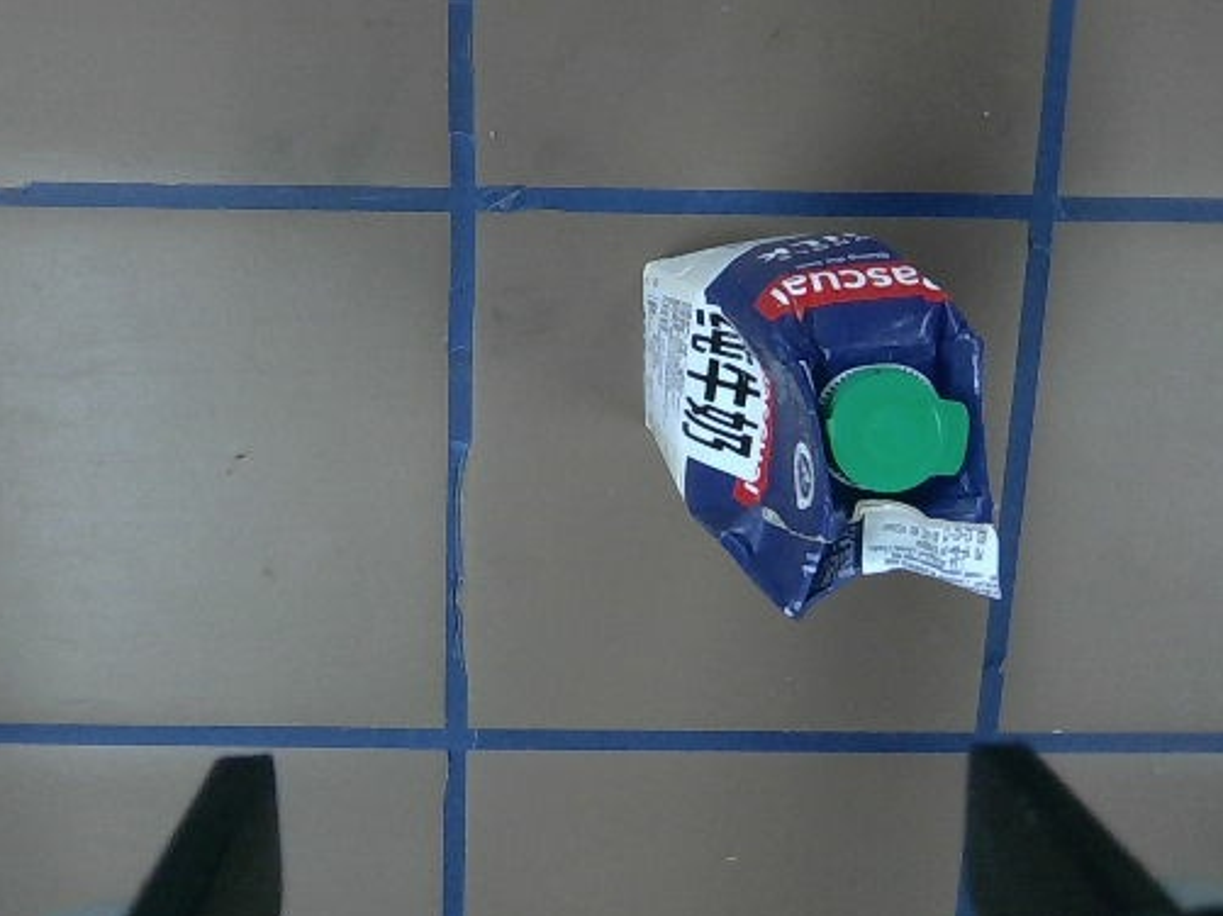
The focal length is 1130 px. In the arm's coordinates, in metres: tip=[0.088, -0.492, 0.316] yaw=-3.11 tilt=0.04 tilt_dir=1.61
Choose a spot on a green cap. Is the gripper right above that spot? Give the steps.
Green cap: pixel (897, 437)
Going straight down, the gripper lands at: (562, 403)
Gap right in the image ≈ 0.080 m
Gap up in the image ≈ 0.022 m, after correcting for the viewing angle (in raw pixels, the point is below the landing spot)
Image right, in the arm's axes = (cos(yaw), sin(yaw)) = (cos(-3.11), sin(-3.11)) = (-1.000, -0.032)
Image up, in the arm's axes = (-sin(yaw), cos(yaw)) = (0.032, -1.000)
Move = gap right × image right + gap up × image up = 0.080 × (-1.000, -0.032) + 0.022 × (0.032, -1.000) = (-0.079, -0.025) m
Goal = tip + move = (0.088, -0.492) + (-0.079, -0.025) = (0.009, -0.517) m
Length of the move = √((-0.079)² + (-0.025)²) = 0.083 m
Lined up (within 0.02 m)? 0.083 ≥ 0.02, so no
